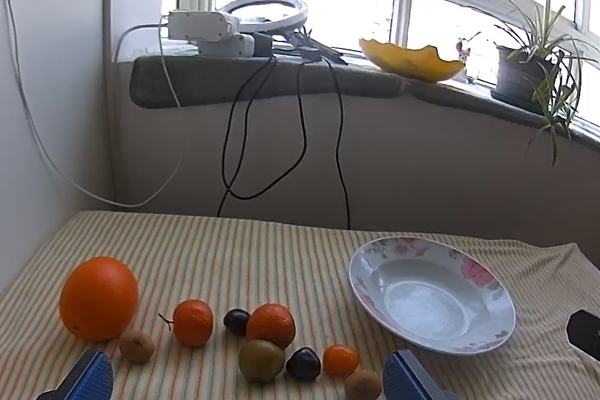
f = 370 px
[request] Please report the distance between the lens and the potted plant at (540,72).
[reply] 42.0 cm
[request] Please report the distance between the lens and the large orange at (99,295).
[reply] 26.5 cm
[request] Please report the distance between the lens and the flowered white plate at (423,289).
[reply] 35.4 cm
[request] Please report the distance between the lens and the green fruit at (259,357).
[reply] 25.5 cm
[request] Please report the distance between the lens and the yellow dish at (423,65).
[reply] 46.9 cm
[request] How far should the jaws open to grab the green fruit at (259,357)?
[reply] 3.4 cm
